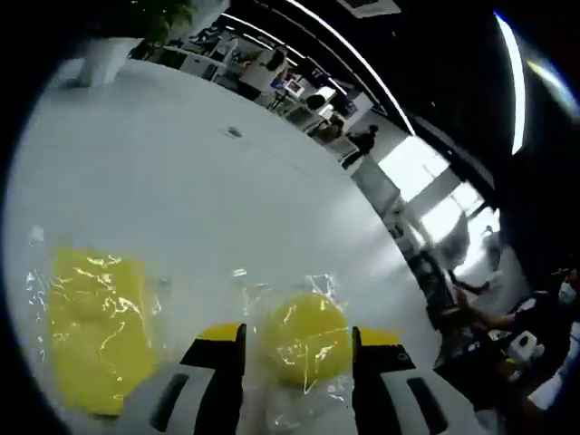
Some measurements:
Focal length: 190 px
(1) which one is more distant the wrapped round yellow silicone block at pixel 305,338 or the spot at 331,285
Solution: spot at 331,285
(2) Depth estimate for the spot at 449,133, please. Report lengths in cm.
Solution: 266.2
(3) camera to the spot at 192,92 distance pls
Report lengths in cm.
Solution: 38.9
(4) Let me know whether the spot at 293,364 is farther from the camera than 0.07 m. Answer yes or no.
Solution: yes
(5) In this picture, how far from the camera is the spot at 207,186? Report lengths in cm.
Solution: 22.0
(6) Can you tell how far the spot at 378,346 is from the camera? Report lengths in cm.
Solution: 7.8
